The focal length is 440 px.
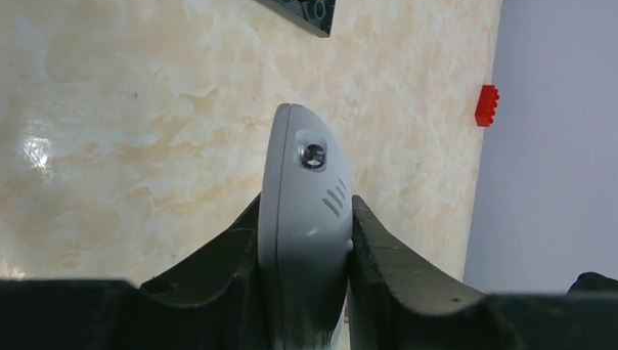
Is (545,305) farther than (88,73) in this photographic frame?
No

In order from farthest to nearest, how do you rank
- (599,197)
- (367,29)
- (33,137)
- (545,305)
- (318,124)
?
(599,197) → (367,29) → (33,137) → (318,124) → (545,305)

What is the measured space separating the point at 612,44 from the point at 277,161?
33.47 inches

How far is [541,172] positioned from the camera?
0.781 m

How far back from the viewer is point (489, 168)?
832mm

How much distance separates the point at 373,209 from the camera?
455 millimetres

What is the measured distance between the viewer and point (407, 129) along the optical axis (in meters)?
0.498

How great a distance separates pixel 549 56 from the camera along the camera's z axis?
0.786 meters

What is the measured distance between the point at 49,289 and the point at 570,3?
3.090 feet

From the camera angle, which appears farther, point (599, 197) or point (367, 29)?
point (599, 197)

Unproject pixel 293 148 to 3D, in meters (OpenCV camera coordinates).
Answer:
(-0.004, -0.006, 0.102)

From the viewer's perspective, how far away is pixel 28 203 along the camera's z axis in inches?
7.27

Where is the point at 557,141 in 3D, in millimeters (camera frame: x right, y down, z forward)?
(437, -59, 772)

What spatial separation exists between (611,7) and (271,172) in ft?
2.874

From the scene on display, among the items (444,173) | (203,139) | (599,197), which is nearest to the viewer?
(203,139)

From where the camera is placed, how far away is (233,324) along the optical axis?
0.219 feet

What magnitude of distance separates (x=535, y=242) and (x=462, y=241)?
0.142 m

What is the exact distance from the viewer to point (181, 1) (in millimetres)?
230

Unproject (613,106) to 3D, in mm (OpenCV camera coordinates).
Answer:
(509, -114, 727)

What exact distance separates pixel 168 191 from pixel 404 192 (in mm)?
330

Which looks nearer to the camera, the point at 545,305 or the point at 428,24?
the point at 545,305

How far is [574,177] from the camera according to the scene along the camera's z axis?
752 mm

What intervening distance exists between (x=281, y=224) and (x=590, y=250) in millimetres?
803
